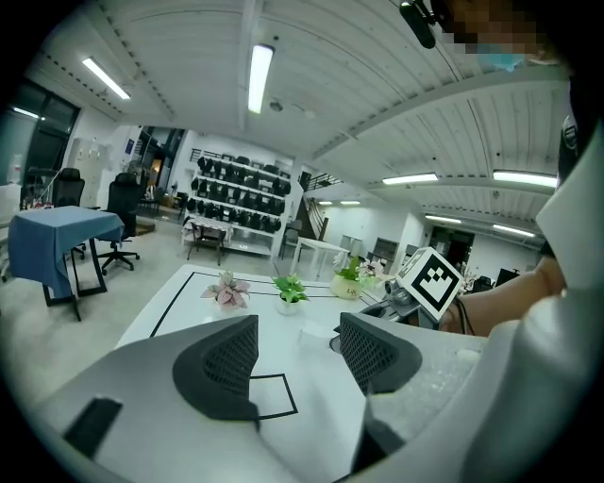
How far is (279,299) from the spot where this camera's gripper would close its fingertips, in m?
0.249

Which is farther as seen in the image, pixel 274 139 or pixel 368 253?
pixel 368 253

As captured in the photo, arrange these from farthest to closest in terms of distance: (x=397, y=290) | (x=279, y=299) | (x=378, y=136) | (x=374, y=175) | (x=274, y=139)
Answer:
(x=374, y=175) → (x=274, y=139) → (x=378, y=136) → (x=279, y=299) → (x=397, y=290)

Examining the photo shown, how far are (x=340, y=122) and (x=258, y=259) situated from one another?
3.155 m

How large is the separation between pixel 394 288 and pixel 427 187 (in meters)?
4.075

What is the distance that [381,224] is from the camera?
15.509ft

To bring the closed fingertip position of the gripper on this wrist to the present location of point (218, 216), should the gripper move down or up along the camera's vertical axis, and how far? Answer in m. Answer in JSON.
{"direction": "up", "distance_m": 0.625}

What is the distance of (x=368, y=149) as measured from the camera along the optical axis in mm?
2410

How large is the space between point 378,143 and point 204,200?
3596 millimetres

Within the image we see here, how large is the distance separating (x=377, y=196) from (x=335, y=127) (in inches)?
129.36

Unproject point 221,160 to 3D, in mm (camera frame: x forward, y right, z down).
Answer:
(2399, -1575, -1662)

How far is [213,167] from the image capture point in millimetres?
2396

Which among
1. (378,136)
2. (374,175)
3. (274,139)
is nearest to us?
(378,136)

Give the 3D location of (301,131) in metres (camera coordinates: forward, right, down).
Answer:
(2.565, 0.026, -2.386)

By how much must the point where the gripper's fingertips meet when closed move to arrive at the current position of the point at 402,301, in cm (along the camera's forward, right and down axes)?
(4.6, 12.5, 2.2)

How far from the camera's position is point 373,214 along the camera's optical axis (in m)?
5.037

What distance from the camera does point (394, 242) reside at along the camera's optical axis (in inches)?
166.26

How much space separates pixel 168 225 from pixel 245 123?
3057 millimetres

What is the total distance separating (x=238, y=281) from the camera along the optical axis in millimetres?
282

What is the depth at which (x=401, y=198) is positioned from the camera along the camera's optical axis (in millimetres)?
4179

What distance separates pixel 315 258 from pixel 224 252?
199.7 cm

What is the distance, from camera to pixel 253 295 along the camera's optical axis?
0.391 metres

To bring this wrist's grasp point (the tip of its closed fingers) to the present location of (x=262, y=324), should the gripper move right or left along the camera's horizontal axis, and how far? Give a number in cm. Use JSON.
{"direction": "left", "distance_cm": 9.1}

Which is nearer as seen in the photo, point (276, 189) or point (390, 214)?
point (276, 189)

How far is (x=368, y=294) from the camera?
613mm

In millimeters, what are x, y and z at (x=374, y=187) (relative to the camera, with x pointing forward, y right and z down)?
(4012, 2317, -1782)

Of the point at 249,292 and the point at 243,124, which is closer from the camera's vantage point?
the point at 249,292
